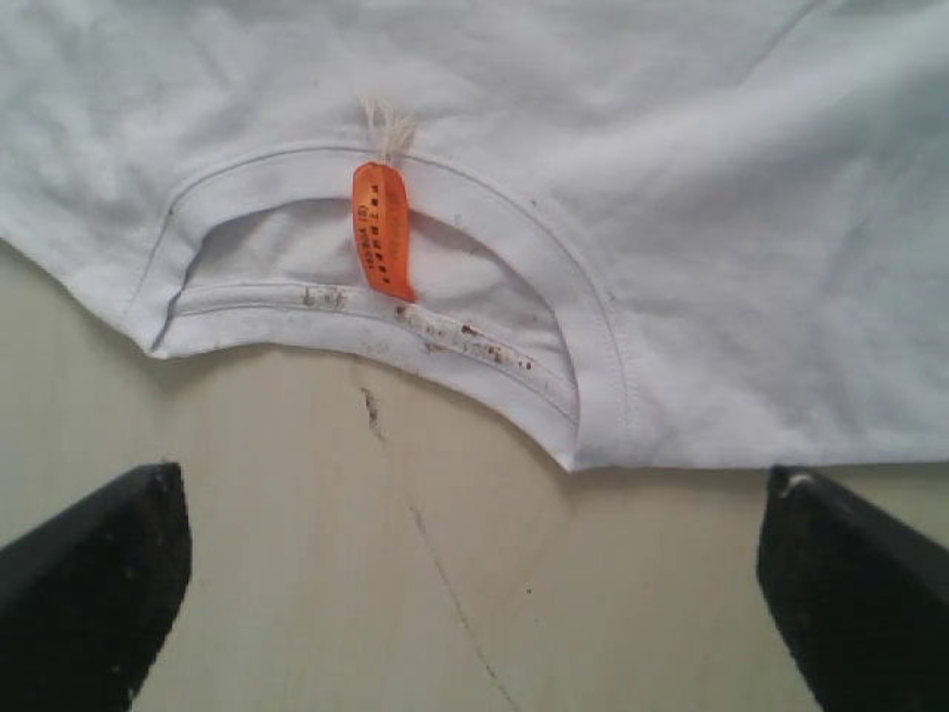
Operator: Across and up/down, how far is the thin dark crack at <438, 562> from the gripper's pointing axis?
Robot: left: 0.015 m, down: 0.116 m
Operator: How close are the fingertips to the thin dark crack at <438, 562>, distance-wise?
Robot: 0.178 m
